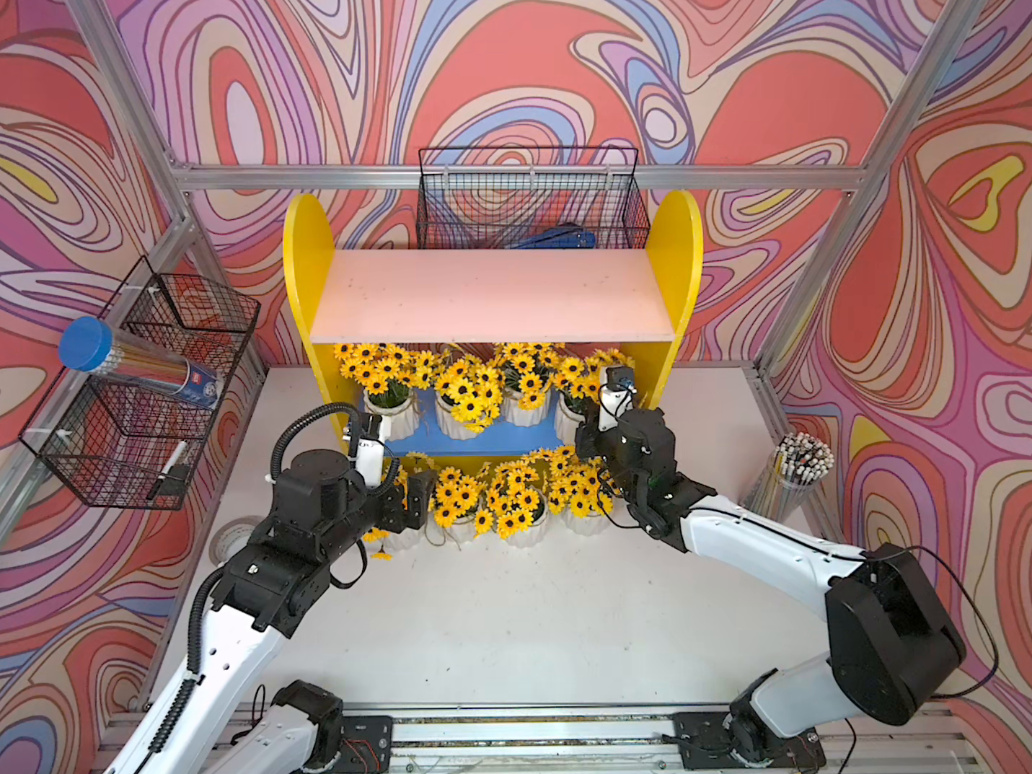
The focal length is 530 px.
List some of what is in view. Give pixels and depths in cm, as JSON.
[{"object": "blue object in back basket", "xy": [568, 236], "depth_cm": 90.3}, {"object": "clear tube blue cap", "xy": [88, 345], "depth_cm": 64.0}]
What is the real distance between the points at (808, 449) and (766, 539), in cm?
40.0
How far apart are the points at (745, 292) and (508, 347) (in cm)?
60.4
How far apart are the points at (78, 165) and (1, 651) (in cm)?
62.1
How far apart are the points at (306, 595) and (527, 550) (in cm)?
50.6
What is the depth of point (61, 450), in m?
0.65
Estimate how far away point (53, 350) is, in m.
0.65
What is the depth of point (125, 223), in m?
0.82
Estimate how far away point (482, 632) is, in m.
0.85
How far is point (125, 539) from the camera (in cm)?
81.2
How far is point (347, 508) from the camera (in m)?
0.56
